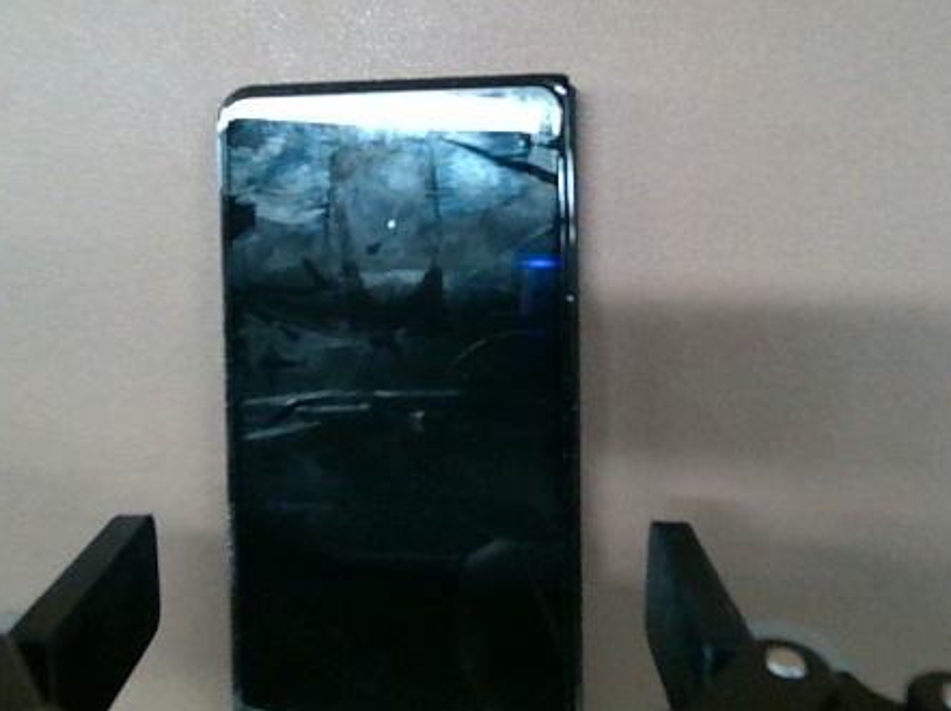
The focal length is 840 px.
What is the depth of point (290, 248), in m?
0.171
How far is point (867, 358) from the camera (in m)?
0.168
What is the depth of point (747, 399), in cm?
17.1
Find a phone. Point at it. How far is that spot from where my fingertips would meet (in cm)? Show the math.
Where the fingertips would meet: pixel (409, 541), depth ~ 16.4 cm
Phone: pixel (402, 408), depth ~ 16.9 cm
Forward = object depth - fingertip depth = 16.9 - 16.4 = 0.5 cm
Right of the fingertips ~ -0.2 cm
Down from the fingertips ~ -2.5 cm
Straight-line distance = sqrt(forward**2 + right**2 + down**2) = sqrt(0.5**2 + (-0.2)**2 + (-2.5)**2) = 2.6 cm
